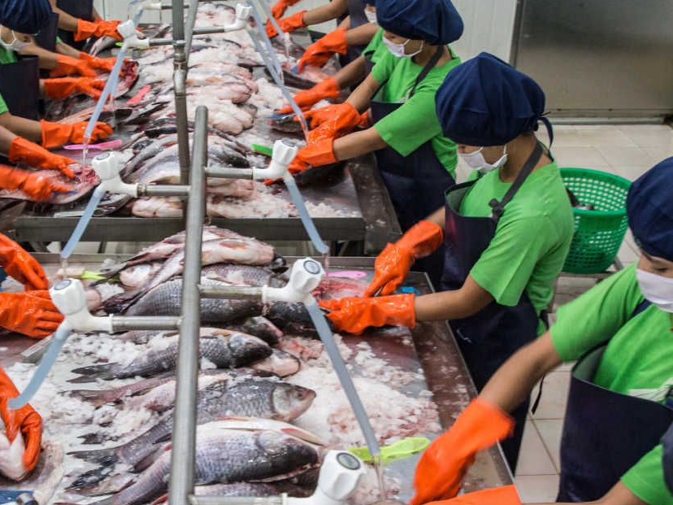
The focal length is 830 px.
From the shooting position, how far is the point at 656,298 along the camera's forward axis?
204 cm

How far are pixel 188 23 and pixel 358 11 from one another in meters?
2.59

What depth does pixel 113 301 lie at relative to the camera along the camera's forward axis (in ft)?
9.42

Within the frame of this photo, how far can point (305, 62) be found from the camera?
18.2 feet

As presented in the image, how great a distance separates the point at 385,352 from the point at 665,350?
0.96 m

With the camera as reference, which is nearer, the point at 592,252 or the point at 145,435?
the point at 145,435

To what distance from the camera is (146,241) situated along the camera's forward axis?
11.6 ft

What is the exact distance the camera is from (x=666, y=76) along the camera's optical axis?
8096 mm

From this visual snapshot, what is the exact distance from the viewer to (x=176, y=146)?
3.76 metres

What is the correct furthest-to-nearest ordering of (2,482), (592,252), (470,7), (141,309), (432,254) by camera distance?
(470,7)
(592,252)
(432,254)
(141,309)
(2,482)

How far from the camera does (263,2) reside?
4909mm

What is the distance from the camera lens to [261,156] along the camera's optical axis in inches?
155

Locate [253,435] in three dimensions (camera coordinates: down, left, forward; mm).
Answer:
(458, 209, 2060)

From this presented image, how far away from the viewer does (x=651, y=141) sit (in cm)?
793

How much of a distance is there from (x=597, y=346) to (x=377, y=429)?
25.1 inches

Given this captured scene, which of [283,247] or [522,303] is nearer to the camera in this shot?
[522,303]

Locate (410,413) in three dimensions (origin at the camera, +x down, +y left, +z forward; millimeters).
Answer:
(483, -215, 2529)

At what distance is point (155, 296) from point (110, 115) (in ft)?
6.86

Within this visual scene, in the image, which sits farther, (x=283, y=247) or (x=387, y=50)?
(x=283, y=247)

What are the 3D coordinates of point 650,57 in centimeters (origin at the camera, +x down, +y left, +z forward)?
(-171, -274, 800)

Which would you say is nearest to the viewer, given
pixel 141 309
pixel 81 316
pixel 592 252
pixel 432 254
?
pixel 81 316

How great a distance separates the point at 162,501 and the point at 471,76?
1591mm

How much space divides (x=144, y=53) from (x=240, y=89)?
1.39 meters
